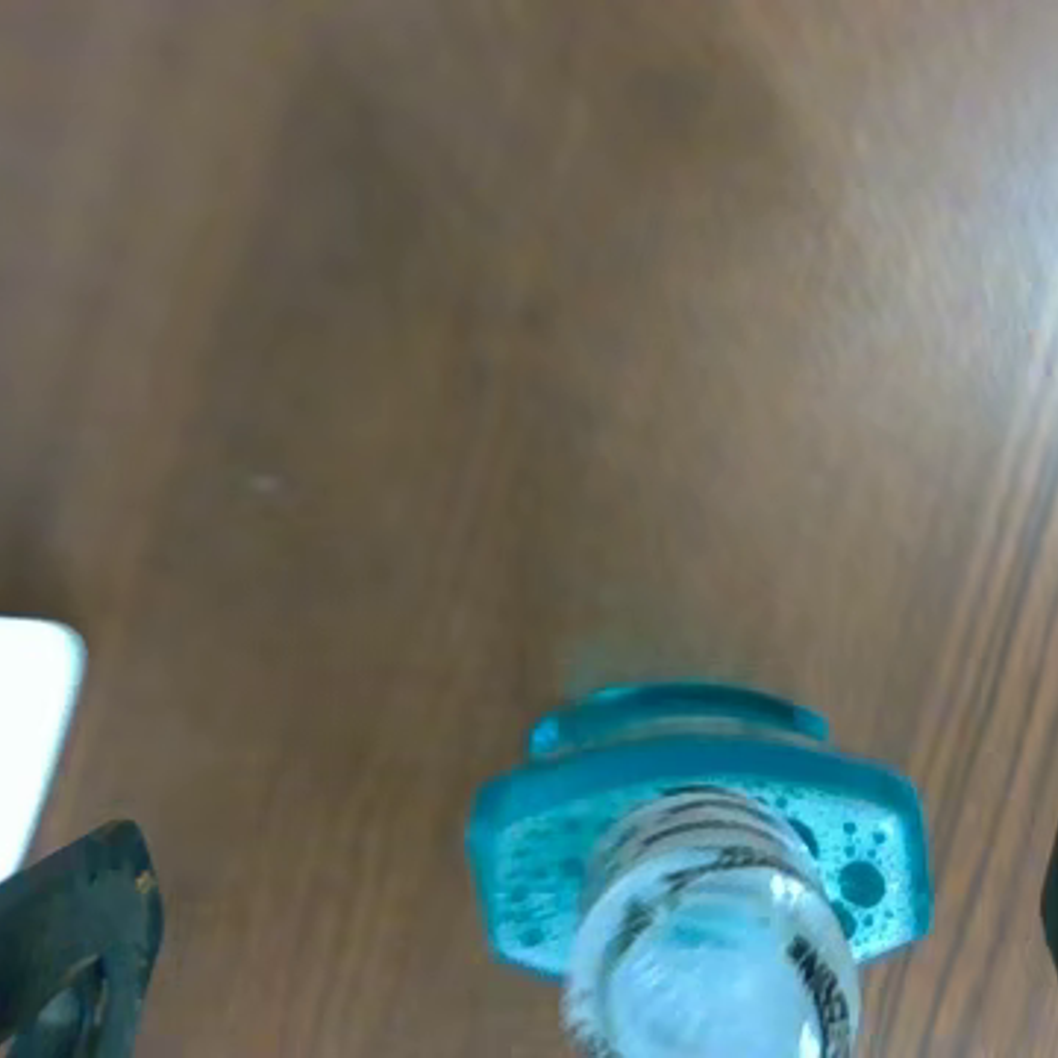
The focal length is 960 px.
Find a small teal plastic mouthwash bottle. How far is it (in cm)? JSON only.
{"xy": [680, 780], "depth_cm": 14.6}
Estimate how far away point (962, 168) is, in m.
0.283
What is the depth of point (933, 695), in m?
0.271
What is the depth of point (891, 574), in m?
0.275
